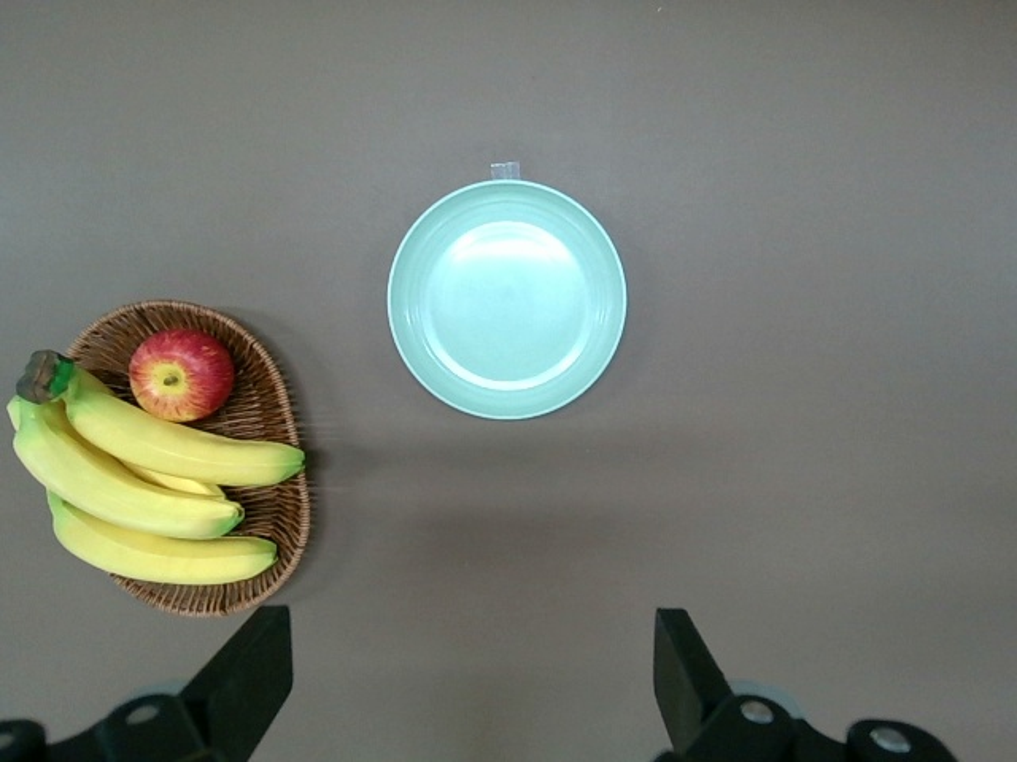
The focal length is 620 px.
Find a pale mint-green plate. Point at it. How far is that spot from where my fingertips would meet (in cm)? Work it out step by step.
Where the fingertips would meet: pixel (474, 620), depth ≈ 16.4 cm
Pale mint-green plate: pixel (506, 278), depth ≈ 52.5 cm
Forward = object depth - fingertip depth = 52.5 - 16.4 = 36.1 cm
Right of the fingertips ≈ 0.4 cm
Down from the fingertips ≈ -15.5 cm
Distance = √(forward² + right² + down²) = √(36.1² + 0.4² + (-15.5)²) = 39.3 cm
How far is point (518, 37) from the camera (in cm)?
50.4
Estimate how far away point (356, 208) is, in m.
0.524
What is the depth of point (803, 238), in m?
0.522
